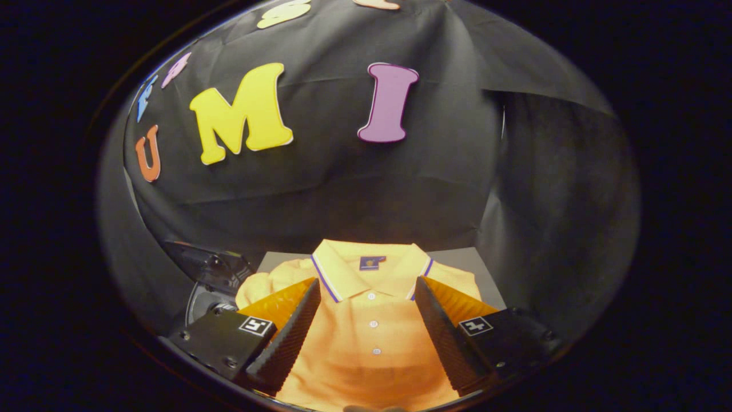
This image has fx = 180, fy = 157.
Prompt: Who's farther from the camera here, the point at (258, 311) or the point at (294, 241)? Reply in plain English.
Response: The point at (294, 241) is the more distant one.

Prompt: How far is the point at (451, 260) from me, looking through this camera? Reply in plain English.
Response: It's about 258 millimetres away.

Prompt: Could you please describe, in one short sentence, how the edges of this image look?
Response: The edges are dark, with a strong fisheye-style vignette around a curved view.

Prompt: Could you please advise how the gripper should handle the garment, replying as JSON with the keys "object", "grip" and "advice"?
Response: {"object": "polo shirt", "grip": "gentle pinch", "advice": "Grasp a fold of the fabric lightly and lift slowly, avoiding pulling on the buttons."}

Prompt: What's the distance to the point at (474, 169) from the camera position? Reply in plain English.
Response: Looks like 492 millimetres.

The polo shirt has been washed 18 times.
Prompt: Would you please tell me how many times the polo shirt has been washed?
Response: 18 times

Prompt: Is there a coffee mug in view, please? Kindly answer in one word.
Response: No

Prompt: If you measured from the camera, would the orange polo shirt at (366, 337) or the point at (454, 245) be closer? Reply in plain English.
Response: The closer one is the orange polo shirt at (366, 337).

